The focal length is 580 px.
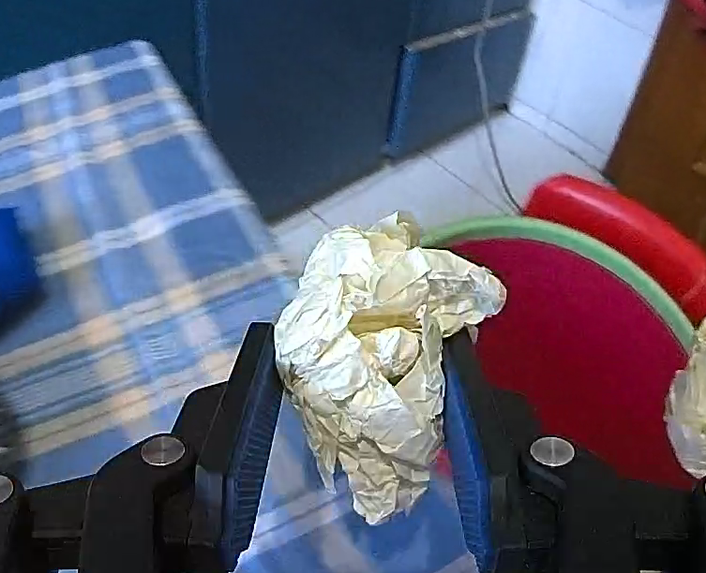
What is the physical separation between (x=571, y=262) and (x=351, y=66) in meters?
0.602

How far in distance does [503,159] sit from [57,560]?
121.2 centimetres

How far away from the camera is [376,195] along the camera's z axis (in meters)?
1.095

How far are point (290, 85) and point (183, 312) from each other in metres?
0.641

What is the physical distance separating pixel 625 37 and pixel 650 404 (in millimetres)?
907

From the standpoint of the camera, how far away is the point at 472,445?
0.087 metres

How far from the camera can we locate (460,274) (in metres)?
0.121

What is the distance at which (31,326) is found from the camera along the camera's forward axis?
224 millimetres

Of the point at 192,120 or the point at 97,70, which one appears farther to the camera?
the point at 97,70

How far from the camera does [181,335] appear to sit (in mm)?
230

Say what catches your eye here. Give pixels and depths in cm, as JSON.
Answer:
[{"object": "desk", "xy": [115, 160], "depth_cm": 29.1}, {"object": "crumpled paper wad", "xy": [383, 357], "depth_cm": 10.9}]

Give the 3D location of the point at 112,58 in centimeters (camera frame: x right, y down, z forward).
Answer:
(-16.8, -15.2, 35.2)

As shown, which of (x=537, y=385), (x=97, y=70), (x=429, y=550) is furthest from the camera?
(x=537, y=385)

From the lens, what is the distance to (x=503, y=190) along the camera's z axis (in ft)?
3.735

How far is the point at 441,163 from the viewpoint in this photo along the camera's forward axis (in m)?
1.170

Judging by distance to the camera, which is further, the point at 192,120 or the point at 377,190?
the point at 377,190

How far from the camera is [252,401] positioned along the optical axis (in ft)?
0.321

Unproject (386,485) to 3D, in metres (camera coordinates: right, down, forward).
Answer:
(0.006, 0.039, 0.107)
